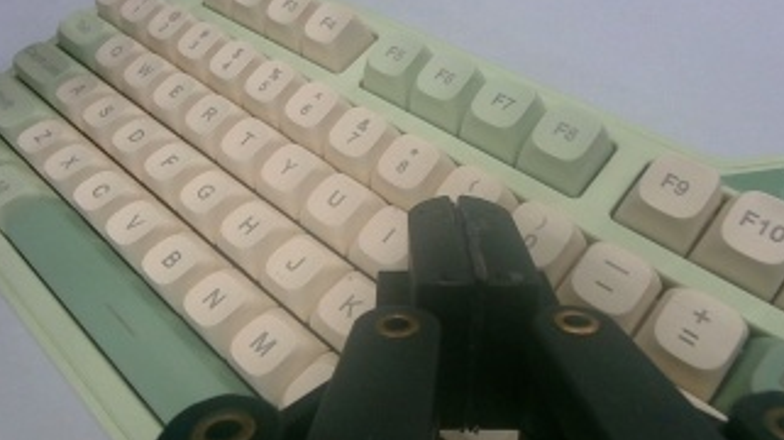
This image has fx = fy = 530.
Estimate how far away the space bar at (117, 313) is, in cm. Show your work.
True size ≈ 1.7 cm
Edge pixels: (93, 338), (145, 287)
Size in the image = √((145 - 93)² + (338 - 287)²) = 73 px
Distance = focal length · true size / size in the image = 530 · 1.7 / 73 = 12.3 cm
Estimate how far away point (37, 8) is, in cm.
26.6
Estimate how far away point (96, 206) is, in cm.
14.8
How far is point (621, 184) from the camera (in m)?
0.130
